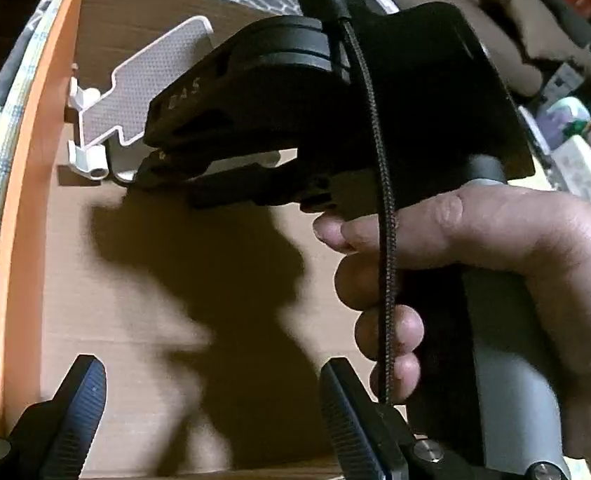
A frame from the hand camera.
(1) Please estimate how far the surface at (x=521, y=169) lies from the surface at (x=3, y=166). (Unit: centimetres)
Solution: 25.3 centimeters
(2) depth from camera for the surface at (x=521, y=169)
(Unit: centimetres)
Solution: 14.4 centimeters
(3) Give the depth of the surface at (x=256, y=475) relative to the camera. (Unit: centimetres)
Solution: 17.0 centimeters
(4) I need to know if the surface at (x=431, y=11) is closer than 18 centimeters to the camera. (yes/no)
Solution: yes
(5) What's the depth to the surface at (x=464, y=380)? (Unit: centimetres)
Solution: 11.7 centimeters
